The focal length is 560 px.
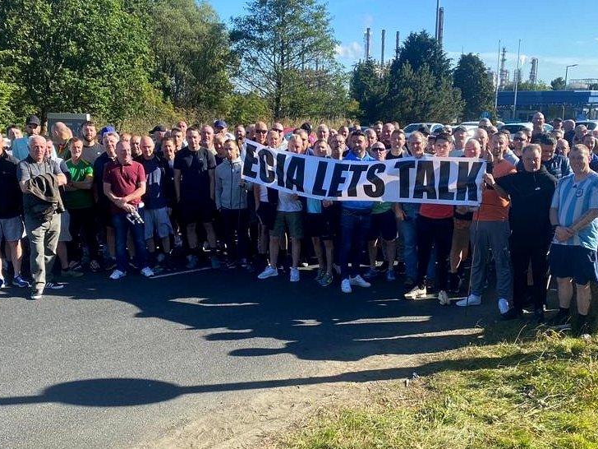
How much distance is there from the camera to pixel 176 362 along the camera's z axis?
17.3 feet

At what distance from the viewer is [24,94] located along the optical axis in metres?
25.8

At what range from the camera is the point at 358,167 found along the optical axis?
294 inches

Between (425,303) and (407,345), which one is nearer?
(407,345)

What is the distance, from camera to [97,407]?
441cm

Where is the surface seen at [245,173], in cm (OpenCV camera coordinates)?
(-78, -74, 812)

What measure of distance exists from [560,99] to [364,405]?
198 ft

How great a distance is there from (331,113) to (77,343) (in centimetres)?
3882

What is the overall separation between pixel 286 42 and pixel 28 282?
36.5 m

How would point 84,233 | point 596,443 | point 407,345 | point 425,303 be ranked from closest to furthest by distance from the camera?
point 596,443
point 407,345
point 425,303
point 84,233

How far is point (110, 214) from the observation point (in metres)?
8.33

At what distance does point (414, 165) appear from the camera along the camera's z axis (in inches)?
282

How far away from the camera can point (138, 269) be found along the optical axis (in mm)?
8461

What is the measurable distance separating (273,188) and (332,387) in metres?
3.74

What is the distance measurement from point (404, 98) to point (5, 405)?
3991cm

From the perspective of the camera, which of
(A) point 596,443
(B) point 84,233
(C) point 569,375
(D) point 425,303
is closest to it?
(A) point 596,443

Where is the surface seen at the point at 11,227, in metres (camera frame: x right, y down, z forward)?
(-3.85, 0.04, 7.50)

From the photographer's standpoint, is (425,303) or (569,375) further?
(425,303)

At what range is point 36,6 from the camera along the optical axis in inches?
972

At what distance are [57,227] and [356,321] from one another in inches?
167

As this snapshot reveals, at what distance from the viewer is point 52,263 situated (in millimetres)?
7638

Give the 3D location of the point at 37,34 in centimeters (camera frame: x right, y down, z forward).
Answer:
(-1179, -853, 2519)

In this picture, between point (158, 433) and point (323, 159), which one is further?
point (323, 159)
